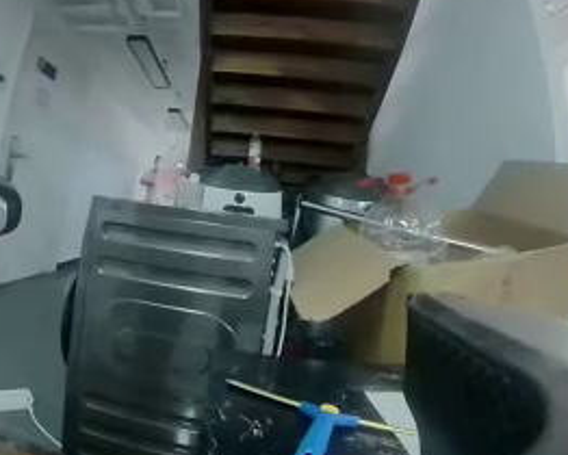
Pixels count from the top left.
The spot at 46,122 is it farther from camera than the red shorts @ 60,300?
I can't see the red shorts here.

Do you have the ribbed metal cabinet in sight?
yes

